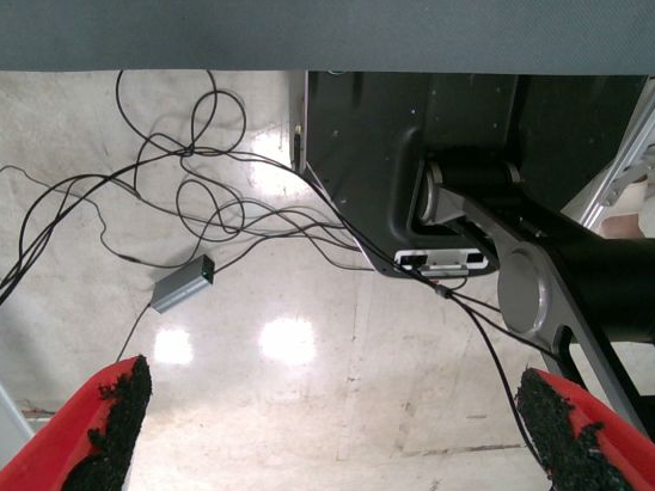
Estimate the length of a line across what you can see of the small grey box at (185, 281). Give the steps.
Physical size: about 21.8 cm
Edge pixels: (151, 302), (213, 265)
Size in the image = sqrt((213 - 151)^2 + (302 - 265)^2) = 72 px
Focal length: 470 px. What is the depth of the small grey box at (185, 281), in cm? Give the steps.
Depth = focal length * physical size / size in the image = 470 * 21.8 / 72 = 142.3 cm
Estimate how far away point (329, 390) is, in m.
1.96
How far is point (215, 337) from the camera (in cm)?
169.7
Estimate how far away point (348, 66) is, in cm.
20.0
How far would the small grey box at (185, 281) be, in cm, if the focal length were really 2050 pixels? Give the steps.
Depth = focal length * physical size / size in the image = 2050 * 21.8 / 72 = 620.7 cm
